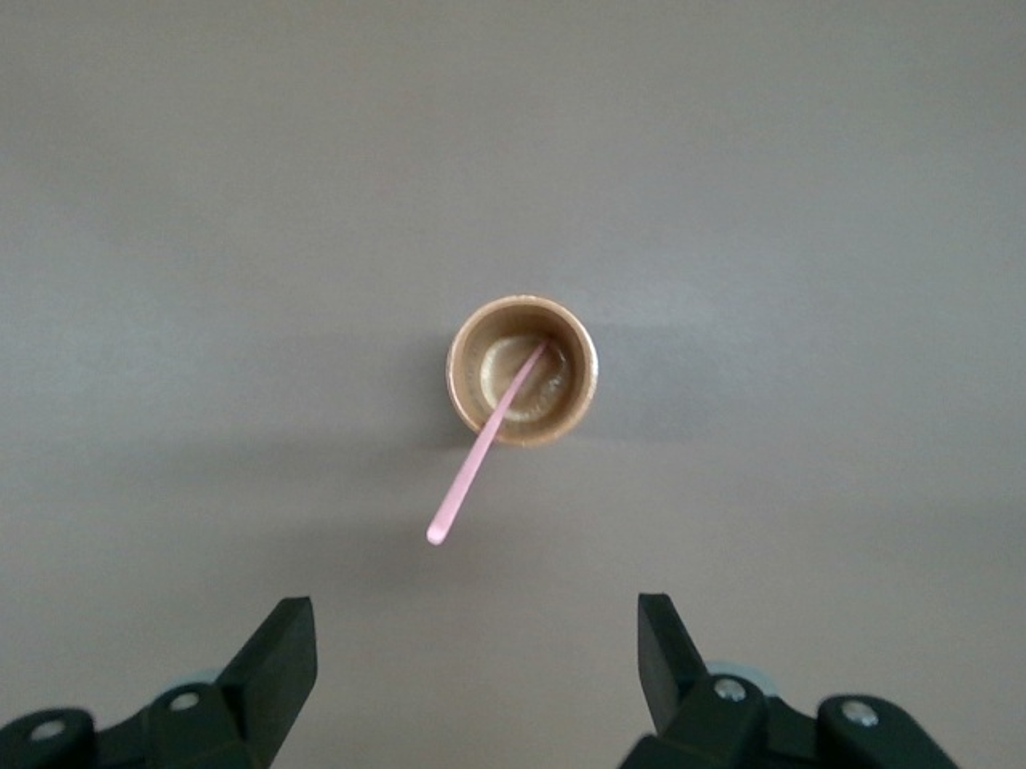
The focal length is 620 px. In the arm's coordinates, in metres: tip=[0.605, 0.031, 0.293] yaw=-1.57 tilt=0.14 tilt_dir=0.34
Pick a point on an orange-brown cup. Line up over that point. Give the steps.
Orange-brown cup: pixel (486, 367)
Spot straight below the gripper: (516, 474)
Error right in the image ≈ -0.018 m
Error up in the image ≈ 0.075 m
Image right, in the arm's axes = (cos(yaw), sin(yaw)) = (cos(-1.57), sin(-1.57)) = (0.001, -1.000)
Image up, in the arm's axes = (-sin(yaw), cos(yaw)) = (1.000, 0.001)
Move = error right · image right + error up · image up = -0.018 · (0.001, -1.000) + 0.075 · (1.000, 0.001) = (0.075, 0.018) m
Target = tip + move = (0.605, 0.031) + (0.075, 0.018) = (0.680, 0.049) m
Distance to move = √(0.075² + 0.018²) = 0.077 m
Lined up to begin with (within 0.02 m)? 0.077 ≥ 0.02, so no
